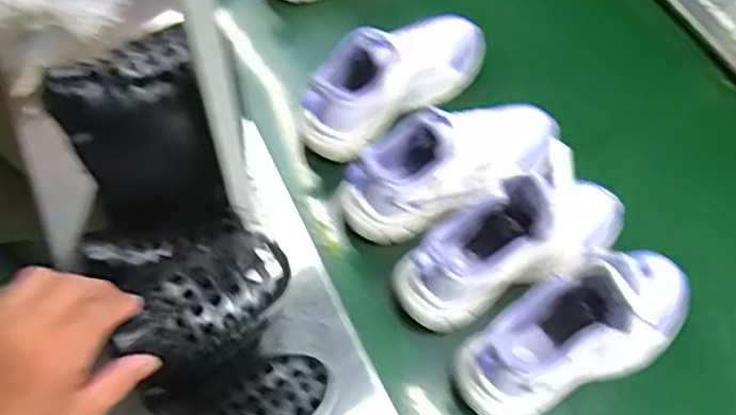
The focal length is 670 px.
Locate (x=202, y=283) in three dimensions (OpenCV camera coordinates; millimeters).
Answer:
(-118, 54, 473)

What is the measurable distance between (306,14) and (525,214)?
0.463 meters

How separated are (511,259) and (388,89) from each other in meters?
0.236

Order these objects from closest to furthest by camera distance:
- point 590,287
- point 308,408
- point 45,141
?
point 308,408 < point 590,287 < point 45,141

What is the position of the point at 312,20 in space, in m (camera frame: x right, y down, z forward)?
(-0.077, -0.256, 0.921)

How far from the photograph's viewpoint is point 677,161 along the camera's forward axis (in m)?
0.809

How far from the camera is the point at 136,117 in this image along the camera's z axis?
0.542 m

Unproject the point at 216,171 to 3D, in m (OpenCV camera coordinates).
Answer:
(-0.141, -0.034, 0.619)

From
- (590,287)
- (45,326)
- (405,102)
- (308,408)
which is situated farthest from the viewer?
(405,102)

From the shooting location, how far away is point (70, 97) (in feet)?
1.650

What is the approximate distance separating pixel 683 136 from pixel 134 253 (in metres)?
0.632

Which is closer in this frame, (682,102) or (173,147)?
(173,147)

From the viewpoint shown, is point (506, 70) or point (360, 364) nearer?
point (360, 364)

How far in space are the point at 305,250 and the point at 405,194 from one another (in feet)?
0.400

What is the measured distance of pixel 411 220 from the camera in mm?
692

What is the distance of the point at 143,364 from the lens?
0.426 meters

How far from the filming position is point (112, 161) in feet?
1.892

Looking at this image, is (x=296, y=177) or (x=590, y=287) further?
(x=296, y=177)

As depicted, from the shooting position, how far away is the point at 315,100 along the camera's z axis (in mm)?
693

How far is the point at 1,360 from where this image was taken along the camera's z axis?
35.8 centimetres

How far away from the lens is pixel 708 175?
0.805 meters

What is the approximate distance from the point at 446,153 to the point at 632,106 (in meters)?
0.291

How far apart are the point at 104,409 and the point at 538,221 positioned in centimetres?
37.8
